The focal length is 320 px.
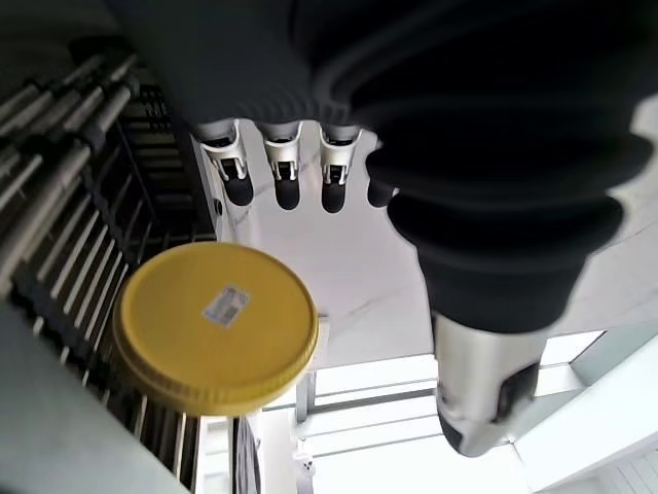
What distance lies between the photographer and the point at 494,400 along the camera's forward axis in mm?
74

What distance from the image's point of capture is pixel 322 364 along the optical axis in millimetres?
1058

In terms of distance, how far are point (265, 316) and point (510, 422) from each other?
25.1 cm

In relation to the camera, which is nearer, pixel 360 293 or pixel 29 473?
pixel 29 473

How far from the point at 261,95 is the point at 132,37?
0.025m

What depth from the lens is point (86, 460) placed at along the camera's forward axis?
105 millimetres

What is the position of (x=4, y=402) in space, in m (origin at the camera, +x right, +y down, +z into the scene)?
(-0.079, 0.032, 0.075)

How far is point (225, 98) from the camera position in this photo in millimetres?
71

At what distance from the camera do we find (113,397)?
0.812 feet

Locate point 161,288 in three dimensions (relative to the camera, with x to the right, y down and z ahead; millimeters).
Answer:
(-155, 20, 287)

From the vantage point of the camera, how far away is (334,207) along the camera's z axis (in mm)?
186

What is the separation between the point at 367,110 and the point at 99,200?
324mm

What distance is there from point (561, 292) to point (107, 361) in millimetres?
305

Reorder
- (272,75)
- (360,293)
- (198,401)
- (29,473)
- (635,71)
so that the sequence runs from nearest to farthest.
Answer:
(635,71), (272,75), (29,473), (198,401), (360,293)

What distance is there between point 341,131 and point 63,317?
228 millimetres

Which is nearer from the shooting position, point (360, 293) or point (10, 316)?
point (10, 316)

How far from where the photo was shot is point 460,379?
0.245 ft

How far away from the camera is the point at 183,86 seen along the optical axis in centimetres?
6.9

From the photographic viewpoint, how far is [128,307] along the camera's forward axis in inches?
10.46

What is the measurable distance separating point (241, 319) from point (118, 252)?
13.7 cm

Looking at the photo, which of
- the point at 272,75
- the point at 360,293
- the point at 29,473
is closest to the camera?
the point at 272,75

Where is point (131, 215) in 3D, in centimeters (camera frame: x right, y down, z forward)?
(-21.9, -5.4, 34.6)

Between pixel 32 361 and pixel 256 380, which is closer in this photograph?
pixel 32 361
